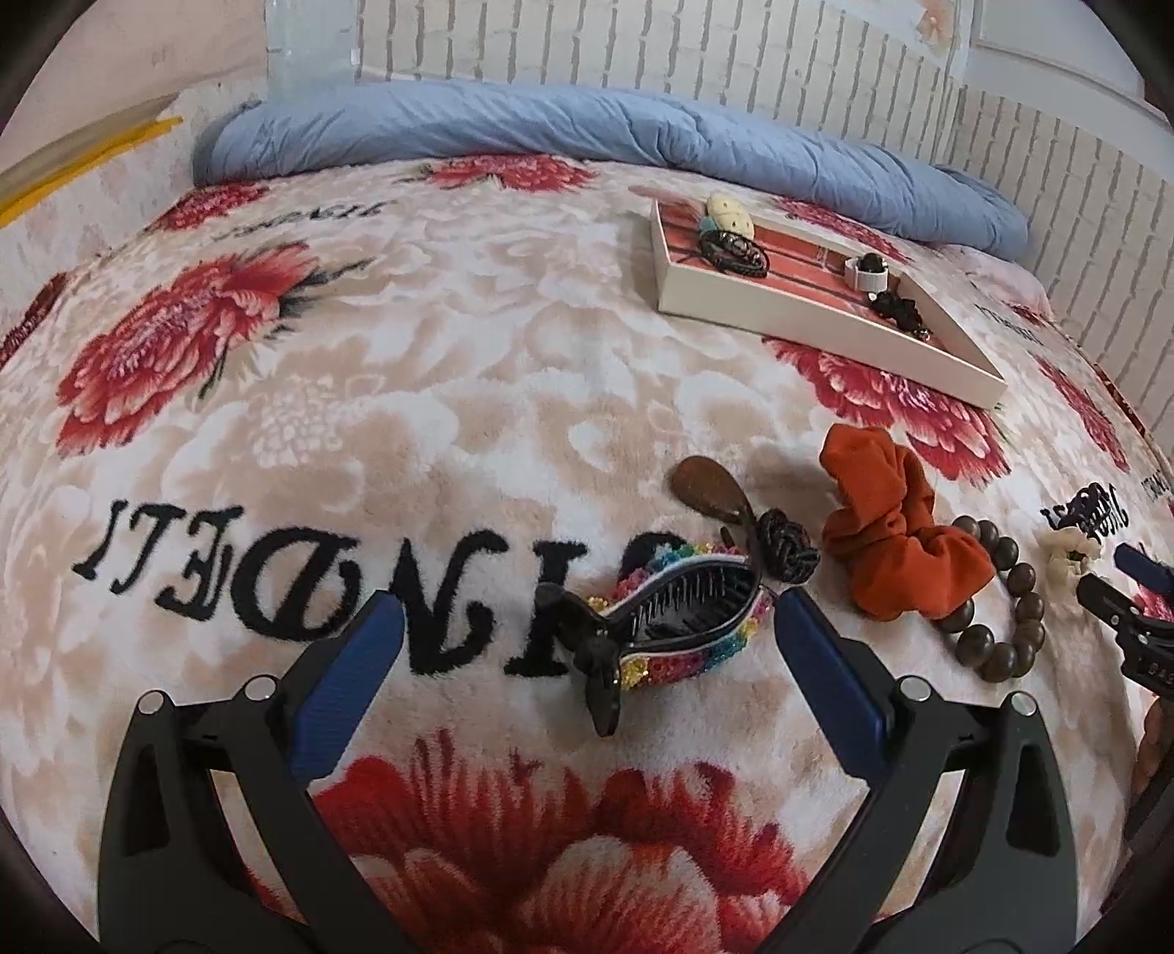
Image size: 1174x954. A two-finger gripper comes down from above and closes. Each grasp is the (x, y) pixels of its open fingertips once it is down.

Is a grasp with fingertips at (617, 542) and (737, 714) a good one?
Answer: Yes

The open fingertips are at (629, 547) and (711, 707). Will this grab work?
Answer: Yes

